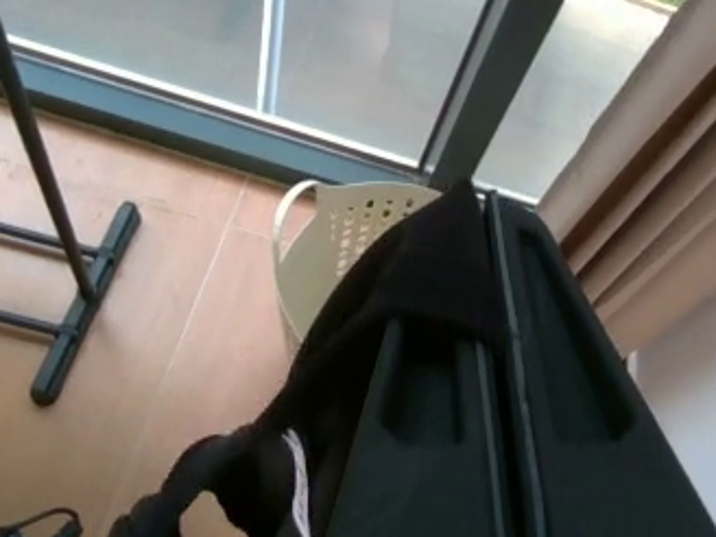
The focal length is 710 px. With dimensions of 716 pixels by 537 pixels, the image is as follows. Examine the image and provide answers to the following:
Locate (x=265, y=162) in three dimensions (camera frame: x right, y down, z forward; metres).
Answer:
(-0.188, -0.223, 1.509)

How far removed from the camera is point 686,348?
3.749ft

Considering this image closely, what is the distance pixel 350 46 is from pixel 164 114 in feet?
1.43

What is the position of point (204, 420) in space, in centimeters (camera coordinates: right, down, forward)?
(-25.3, 25.5, 122.9)

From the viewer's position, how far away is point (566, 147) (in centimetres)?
134.2

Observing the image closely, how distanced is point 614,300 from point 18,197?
3.675 ft

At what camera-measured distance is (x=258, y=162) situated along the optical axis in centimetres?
151.0

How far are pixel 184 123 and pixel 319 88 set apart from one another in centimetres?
29.8

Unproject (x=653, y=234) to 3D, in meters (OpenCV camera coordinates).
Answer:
(0.420, -0.048, 0.964)

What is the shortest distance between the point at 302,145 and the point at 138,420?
662 millimetres

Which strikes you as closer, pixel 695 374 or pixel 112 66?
pixel 695 374

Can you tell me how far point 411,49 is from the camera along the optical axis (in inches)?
51.60

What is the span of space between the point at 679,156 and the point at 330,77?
78.6cm

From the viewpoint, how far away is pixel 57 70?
1545mm

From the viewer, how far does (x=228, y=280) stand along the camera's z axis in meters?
1.37

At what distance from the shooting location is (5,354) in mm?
1247

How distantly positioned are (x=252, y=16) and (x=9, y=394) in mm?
784

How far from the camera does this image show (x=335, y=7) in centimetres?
128.2

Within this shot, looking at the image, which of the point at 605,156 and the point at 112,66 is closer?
the point at 605,156

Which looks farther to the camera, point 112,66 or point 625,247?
point 112,66

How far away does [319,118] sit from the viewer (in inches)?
60.80
